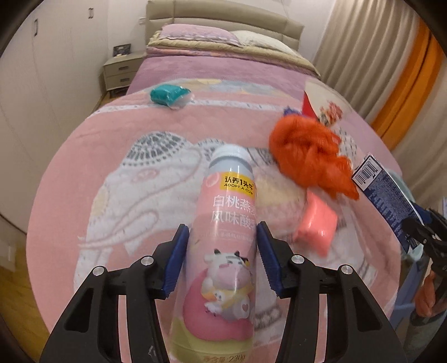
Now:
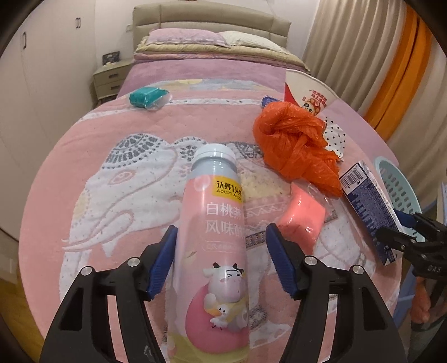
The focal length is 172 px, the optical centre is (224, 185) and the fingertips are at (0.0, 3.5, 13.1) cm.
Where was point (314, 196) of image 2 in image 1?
[327, 203]
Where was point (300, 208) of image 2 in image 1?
[316, 215]
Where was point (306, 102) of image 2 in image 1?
[323, 113]
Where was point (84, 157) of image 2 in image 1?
[102, 152]
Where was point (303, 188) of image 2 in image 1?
[317, 195]
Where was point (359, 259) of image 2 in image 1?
[363, 263]
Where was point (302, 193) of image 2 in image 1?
[317, 200]
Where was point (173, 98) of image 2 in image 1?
[195, 98]
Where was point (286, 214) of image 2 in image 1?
[303, 220]
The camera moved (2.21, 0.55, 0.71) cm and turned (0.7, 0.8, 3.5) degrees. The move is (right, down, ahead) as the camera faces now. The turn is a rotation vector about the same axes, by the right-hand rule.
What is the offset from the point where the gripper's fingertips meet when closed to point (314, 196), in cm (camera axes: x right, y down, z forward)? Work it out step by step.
Match in image 1: (327, 203)
Lens distortion: too large to triangulate
Depth by eye ≈ 16.6 cm
Right of the camera ≈ 9.7 cm
Down from the camera ≈ 1.2 cm
From the fingertips = (right, down, depth) - fingertips = (9.7, 1.2, 16.6) - (0.0, 3.5, 13.1) = (9.7, -2.3, 3.5) cm
Would closing now pinch that exact spot? no
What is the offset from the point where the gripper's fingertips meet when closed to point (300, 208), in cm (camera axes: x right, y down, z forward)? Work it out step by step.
Match in image 1: (316, 215)
Lens distortion: too large to triangulate
Depth by eye ≈ 14.1 cm
Right of the camera ≈ 6.8 cm
Down from the camera ≈ 2.1 cm
From the fingertips = (right, down, depth) - fingertips = (6.8, 2.1, 14.1) - (0.0, 3.5, 13.1) = (6.8, -1.4, 1.0) cm
Would closing now pinch that exact spot? no
